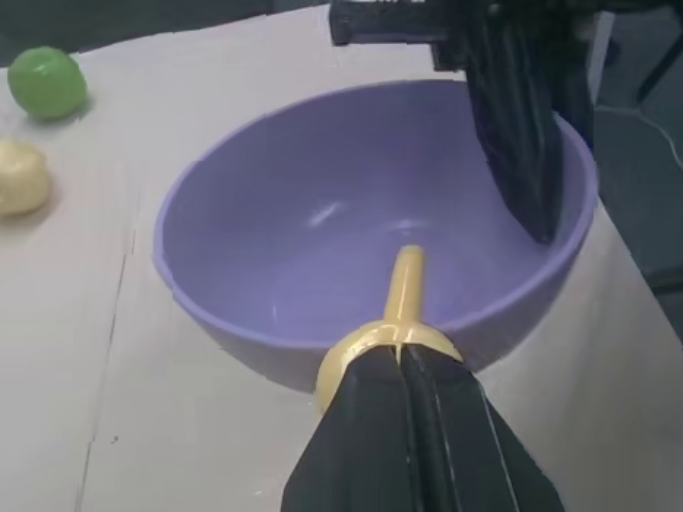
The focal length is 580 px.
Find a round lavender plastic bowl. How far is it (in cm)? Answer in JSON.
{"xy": [280, 230], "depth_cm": 22.5}
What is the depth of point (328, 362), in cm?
10.7
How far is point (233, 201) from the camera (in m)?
0.216
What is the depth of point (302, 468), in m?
0.069
